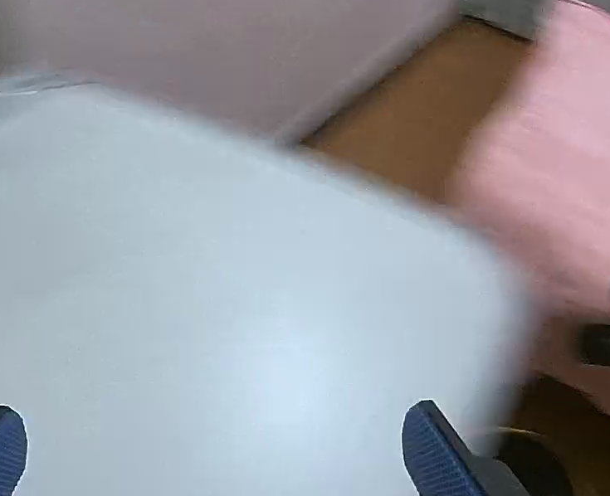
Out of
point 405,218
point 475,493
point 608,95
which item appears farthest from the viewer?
point 608,95

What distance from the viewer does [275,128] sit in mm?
1275

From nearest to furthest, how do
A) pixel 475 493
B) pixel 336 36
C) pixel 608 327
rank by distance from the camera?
pixel 475 493
pixel 608 327
pixel 336 36

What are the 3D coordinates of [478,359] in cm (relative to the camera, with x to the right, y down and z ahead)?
(8.0, 4.9, 21.8)

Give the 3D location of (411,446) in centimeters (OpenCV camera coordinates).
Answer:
(2.6, 4.4, 10.9)

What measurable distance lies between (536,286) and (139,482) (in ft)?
2.050

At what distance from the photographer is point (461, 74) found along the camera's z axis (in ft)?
6.747

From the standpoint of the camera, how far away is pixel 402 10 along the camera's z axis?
1.678m

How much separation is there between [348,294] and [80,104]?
25.6 cm

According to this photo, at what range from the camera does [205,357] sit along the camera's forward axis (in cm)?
20.6

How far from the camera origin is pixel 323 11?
1.213 m

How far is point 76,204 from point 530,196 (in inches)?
25.46

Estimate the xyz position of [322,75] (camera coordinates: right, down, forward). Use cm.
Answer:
(6.0, -47.8, 137.0)

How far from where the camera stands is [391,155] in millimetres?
1504

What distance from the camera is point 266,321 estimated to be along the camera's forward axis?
223mm

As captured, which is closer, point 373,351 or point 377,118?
point 373,351

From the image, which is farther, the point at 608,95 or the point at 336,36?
the point at 336,36

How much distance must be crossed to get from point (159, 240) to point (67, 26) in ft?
1.695

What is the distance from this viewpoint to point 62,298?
0.220 meters

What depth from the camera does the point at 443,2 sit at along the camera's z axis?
6.842 feet

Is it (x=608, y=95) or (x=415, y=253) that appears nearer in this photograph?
(x=415, y=253)

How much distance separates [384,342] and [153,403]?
0.102 meters

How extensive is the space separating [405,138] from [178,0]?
0.981 meters
